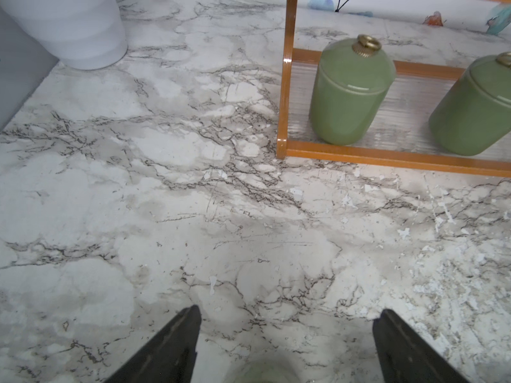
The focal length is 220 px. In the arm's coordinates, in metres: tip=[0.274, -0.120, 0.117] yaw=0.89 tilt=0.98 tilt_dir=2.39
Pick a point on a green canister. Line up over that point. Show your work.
Green canister: pixel (500, 91)
Where the gripper would land: (272, 319)
Gap right in the picture ≈ 0.203 m
Gap up in the picture ≈ 0.176 m
Picture right, in the arm's axes = (cos(yaw), sin(yaw)) = (cos(0.89), sin(0.89)) = (0.629, 0.777)
Picture up, in the arm's axes = (-sin(yaw), cos(yaw)) = (-0.777, 0.629)
Move = gap right × picture right + gap up × picture up = 0.203 × (0.629, 0.777) + 0.176 × (-0.777, 0.629) = (-0.009, 0.268) m
Target = tip + move = (0.274, -0.120) + (-0.009, 0.268) = (0.265, 0.148) m
Distance to move = √((-0.009)² + 0.268²) = 0.268 m
Lined up before the move (within 0.02 m)? 0.268 ≥ 0.02, so no
